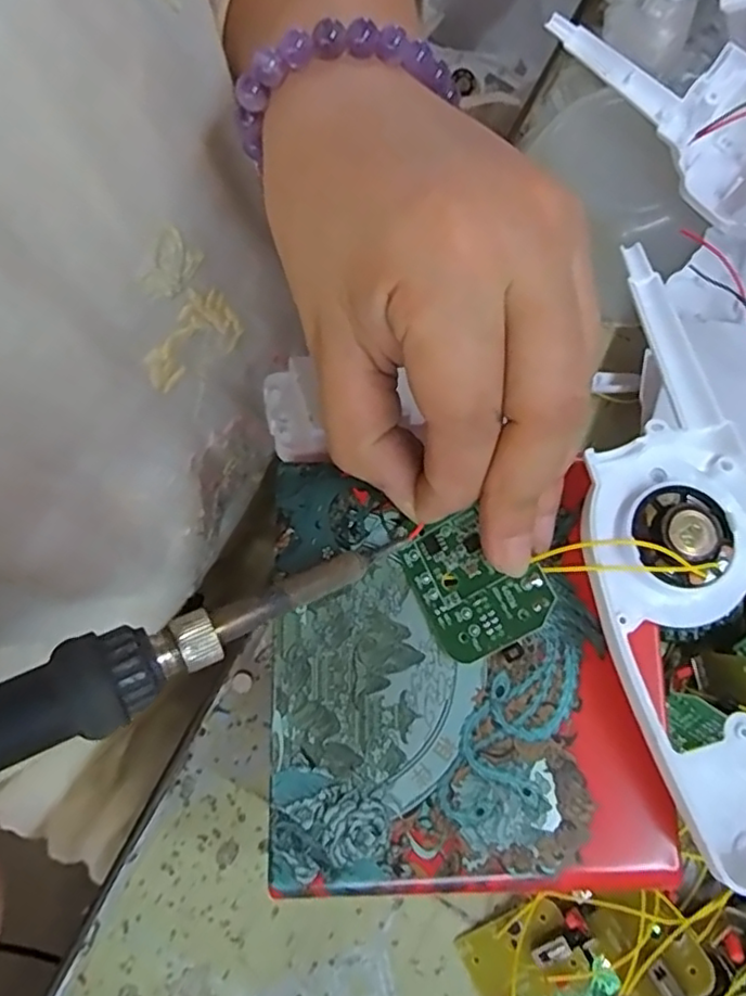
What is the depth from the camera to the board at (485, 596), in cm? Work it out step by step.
Edge pixels: (445, 519), (510, 646)
Actual span across the view ~ 3.8 cm
Apparent span = sqrt((510 - 445)**2 + (646 - 519)**2) = 143 px
Focal length ~ 660 px
Distance from the camera = focal length * actual span / apparent span = 660 * 3.8 / 143 = 17.5 cm
